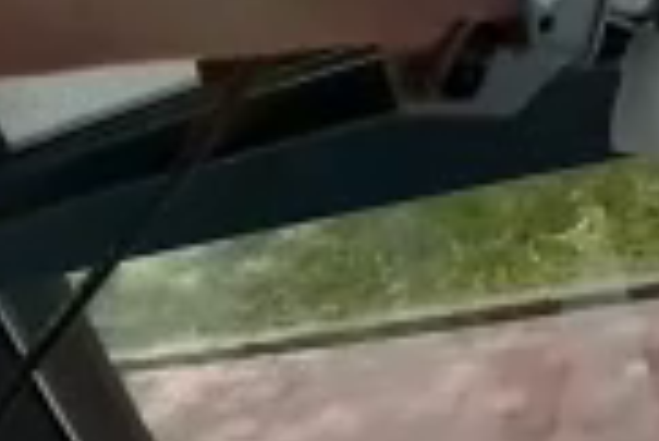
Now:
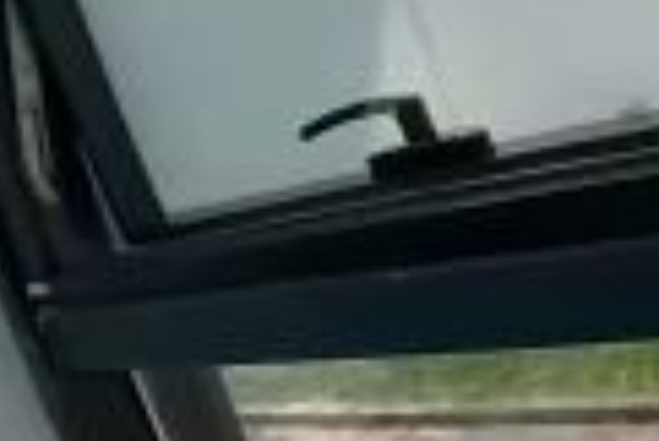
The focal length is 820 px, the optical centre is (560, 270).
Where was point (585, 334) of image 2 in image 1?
[400, 196]
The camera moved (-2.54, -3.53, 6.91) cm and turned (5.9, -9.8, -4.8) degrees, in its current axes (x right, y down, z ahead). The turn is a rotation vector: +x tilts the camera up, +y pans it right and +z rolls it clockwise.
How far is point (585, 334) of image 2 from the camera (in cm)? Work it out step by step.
Same point in image 1: (400, 196)
Lens distortion: small
Without the rotation = (400, 196) rotated by (-5.9, 9.8, 4.8) degrees = (546, 274)
Disparity in y = 274 - 334 = -60 px
Pixels from centre = 274 - 270 = 4 px
Depth = (focal length * move down - pixels from centre * move ahead) / disparity = (820 * (-3.53) - 4 * 6.91) / (-60) = (-2894.6 - 27.64) / (-60) = -2922.24 / (-60) = 48.7 cm
